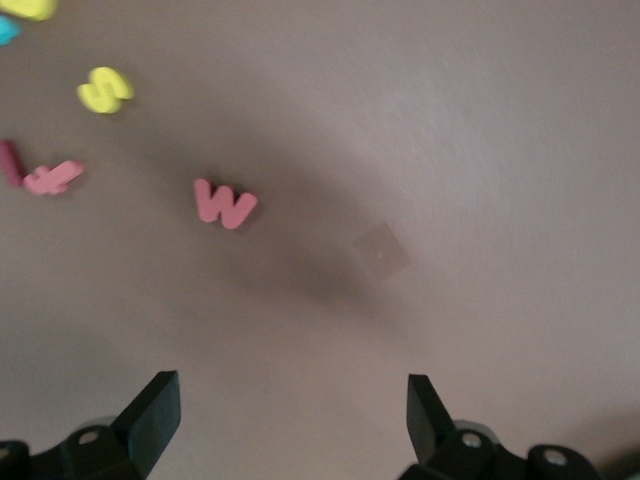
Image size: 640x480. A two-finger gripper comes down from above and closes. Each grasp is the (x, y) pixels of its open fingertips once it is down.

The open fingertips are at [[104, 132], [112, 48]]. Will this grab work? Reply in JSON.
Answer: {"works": true}

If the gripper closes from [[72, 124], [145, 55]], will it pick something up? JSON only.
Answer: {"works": true}

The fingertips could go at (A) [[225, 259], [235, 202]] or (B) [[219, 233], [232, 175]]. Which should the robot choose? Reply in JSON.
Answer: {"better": "B", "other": "finger_hits_object"}

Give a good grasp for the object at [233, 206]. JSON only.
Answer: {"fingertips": [[216, 240], [233, 167]]}

